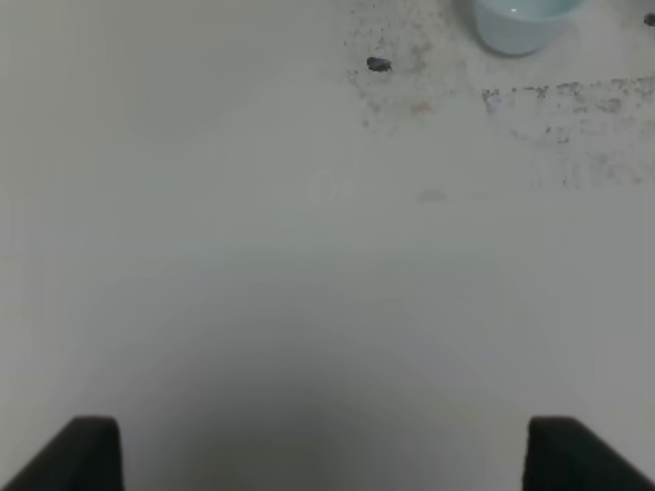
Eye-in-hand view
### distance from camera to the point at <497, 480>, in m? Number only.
0.338

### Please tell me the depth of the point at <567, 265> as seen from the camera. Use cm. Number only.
38.8

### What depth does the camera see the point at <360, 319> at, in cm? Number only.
36.9

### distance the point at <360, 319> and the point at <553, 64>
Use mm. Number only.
168

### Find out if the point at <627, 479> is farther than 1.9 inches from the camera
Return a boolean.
True

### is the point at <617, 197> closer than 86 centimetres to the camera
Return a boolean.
True

